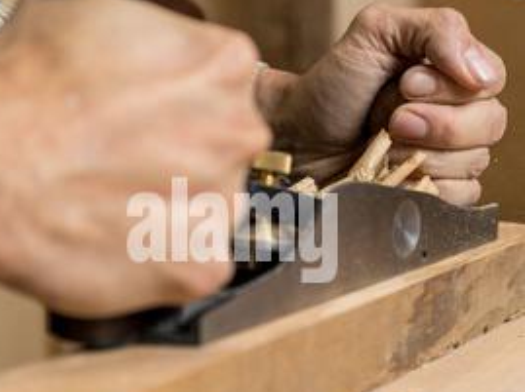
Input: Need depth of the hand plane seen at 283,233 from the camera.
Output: The distance between the lens and the hand plane seen at 283,233 is 815 millimeters.
